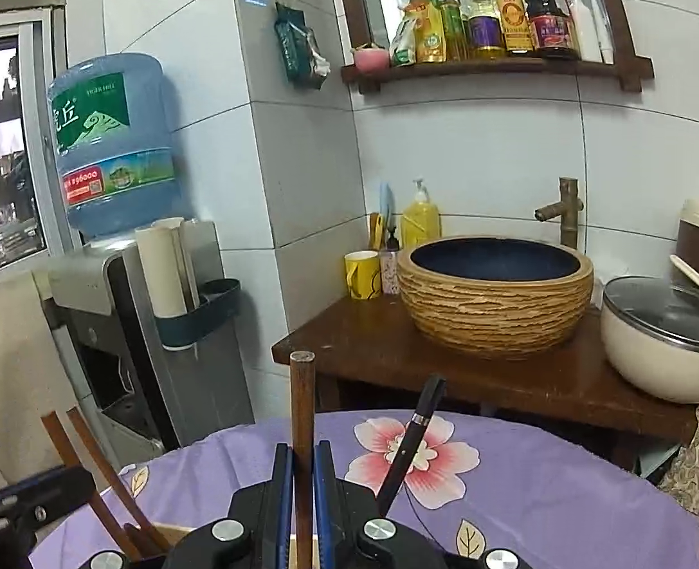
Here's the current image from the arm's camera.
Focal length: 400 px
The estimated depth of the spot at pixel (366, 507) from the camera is 3in.
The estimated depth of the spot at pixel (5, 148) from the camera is 28in.
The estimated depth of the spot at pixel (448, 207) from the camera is 39in.
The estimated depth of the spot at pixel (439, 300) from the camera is 25in.
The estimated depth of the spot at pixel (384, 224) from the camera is 41in.
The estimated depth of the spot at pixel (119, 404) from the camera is 34in.
